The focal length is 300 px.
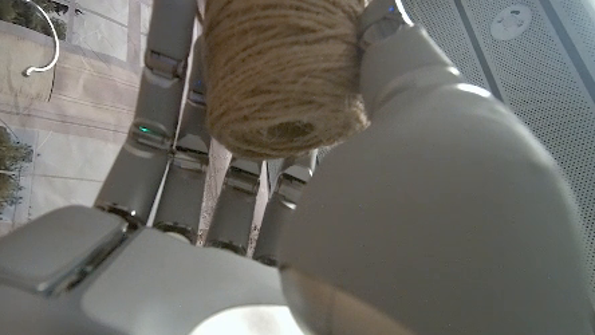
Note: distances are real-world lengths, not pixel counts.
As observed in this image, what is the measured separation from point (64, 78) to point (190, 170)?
598mm

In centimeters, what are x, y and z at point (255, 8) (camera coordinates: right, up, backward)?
(-1.4, 4.5, -9.2)

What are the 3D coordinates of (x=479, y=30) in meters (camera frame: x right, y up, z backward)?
(0.662, 0.473, -1.250)

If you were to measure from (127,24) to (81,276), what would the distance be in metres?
0.764

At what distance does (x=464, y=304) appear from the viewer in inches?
1.89

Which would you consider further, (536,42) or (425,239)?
(536,42)

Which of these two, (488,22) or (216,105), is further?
(488,22)

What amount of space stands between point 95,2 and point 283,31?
74.4cm

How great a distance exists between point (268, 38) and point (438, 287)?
0.248 ft

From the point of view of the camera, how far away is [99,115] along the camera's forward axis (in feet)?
1.788

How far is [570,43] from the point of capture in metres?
1.098

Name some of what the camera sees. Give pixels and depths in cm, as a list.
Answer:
- wound spool (280, 39): 9.2 cm

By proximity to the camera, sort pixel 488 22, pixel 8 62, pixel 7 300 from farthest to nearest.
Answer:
pixel 488 22 > pixel 8 62 > pixel 7 300

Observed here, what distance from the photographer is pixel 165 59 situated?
0.097 meters

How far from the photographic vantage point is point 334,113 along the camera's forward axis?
0.097 m

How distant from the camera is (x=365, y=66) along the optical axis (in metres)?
0.094

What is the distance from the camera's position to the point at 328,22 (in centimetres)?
9.6

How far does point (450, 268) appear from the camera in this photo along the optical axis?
4.9 cm
